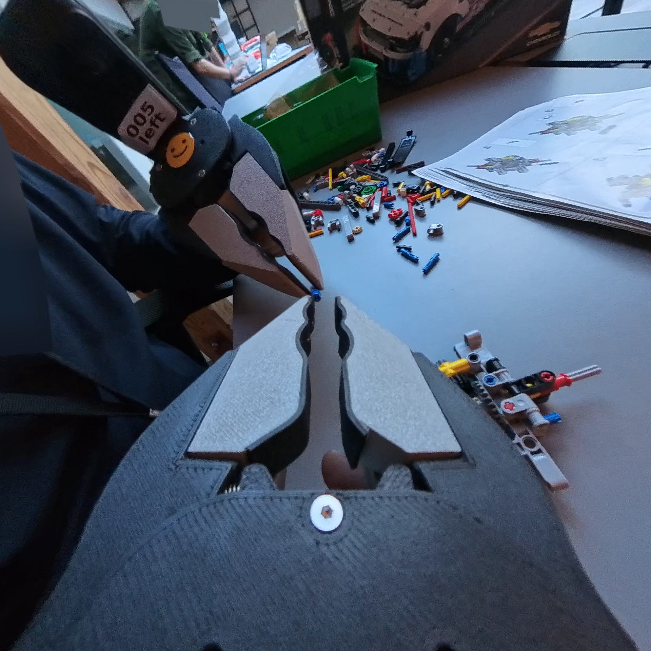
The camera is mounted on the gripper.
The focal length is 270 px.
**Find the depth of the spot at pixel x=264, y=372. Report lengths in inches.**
3.4 inches

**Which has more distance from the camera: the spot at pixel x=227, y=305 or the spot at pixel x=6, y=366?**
The spot at pixel x=227, y=305

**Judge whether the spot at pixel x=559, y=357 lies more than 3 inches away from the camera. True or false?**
True

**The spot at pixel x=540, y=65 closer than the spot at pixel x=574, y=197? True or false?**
False

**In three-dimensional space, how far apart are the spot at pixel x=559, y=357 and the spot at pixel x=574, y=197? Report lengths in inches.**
6.1 inches

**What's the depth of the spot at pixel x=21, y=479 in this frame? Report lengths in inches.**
6.7 inches

